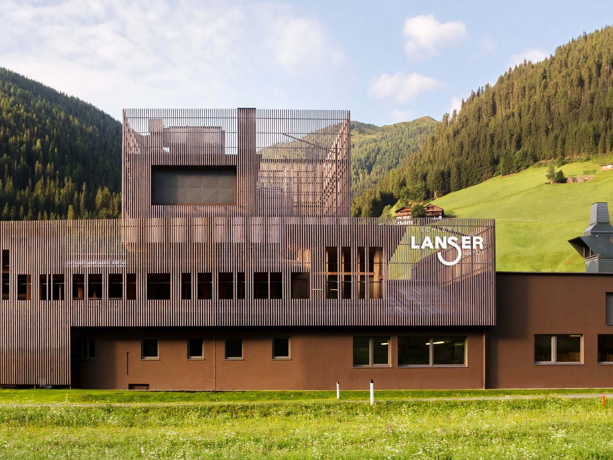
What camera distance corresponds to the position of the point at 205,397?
32802 millimetres

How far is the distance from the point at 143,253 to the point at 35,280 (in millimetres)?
5642

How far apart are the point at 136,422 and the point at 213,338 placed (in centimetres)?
1088

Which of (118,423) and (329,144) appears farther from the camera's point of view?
(329,144)

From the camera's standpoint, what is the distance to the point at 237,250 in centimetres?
3659

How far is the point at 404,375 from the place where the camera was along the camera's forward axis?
36591 millimetres

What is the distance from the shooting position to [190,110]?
40.1 m

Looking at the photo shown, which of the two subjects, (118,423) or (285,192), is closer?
(118,423)

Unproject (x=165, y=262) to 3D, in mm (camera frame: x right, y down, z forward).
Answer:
(-7005, 1592, 36484)

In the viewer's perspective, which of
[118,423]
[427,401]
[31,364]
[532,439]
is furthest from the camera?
[31,364]

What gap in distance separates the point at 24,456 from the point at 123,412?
9200 millimetres

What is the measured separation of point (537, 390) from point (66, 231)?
24284mm

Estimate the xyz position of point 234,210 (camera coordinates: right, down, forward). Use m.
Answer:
(-3.83, -1.03, 38.94)

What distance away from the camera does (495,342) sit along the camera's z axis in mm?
37047

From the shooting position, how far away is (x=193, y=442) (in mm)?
20397

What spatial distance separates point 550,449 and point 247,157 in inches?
969

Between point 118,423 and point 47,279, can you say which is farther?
point 47,279

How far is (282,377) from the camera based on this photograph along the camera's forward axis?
3638 centimetres

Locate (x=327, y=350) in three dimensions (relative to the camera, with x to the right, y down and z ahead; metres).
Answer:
(1.04, 5.92, 36.43)

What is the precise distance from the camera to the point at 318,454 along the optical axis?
721 inches

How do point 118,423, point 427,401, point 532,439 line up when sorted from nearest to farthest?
point 532,439
point 118,423
point 427,401

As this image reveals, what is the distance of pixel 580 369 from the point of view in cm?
3700

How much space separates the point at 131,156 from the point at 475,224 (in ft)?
60.2
